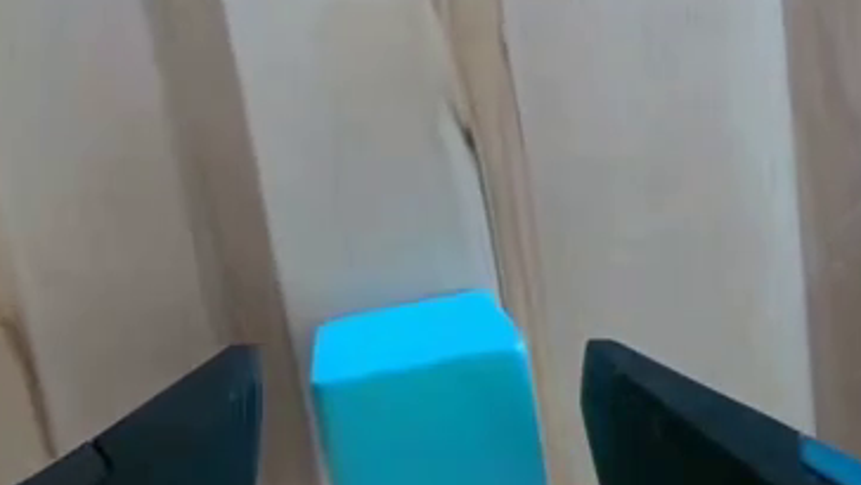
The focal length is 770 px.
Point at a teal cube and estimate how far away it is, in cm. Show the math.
Position in the image: (429, 434)
Edge pixels: (324, 455), (538, 415)
Span in pixels = √((538 - 324)² + (455 - 415)²) = 218 px
Physical span ≈ 3.0 cm
Distance from the camera = focal length · physical span / span in pixels = 770 · 3.0 / 218 = 10.6 cm
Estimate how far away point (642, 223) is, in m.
0.133
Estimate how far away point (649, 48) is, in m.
0.127
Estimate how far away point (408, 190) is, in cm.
13.1
